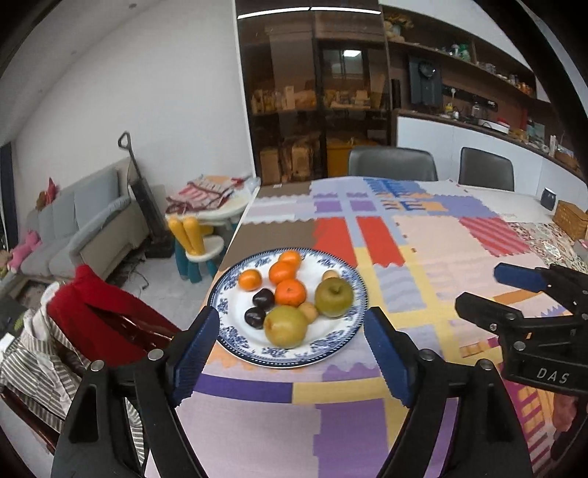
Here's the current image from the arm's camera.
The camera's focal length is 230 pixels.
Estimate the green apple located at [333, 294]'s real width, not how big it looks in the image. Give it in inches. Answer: Looks like 1.8in.
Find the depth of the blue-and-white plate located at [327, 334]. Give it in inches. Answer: Its depth is about 9.6in.
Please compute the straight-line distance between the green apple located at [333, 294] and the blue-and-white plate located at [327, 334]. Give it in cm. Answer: About 4.7cm apart.
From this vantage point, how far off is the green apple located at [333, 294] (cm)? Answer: Estimated at 25.0cm.
